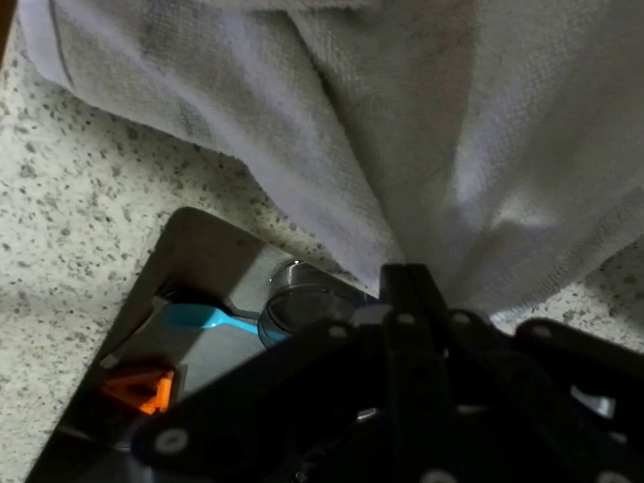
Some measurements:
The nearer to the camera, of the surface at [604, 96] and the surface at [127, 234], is the surface at [604, 96].
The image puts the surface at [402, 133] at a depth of 19 cm.
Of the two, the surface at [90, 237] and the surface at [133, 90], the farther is the surface at [90, 237].
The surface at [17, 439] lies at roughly 38 cm from the camera.
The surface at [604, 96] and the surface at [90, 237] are 24 cm apart.
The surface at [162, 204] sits 24 cm from the camera.
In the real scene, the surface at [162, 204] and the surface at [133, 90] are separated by 7 cm, point to point.
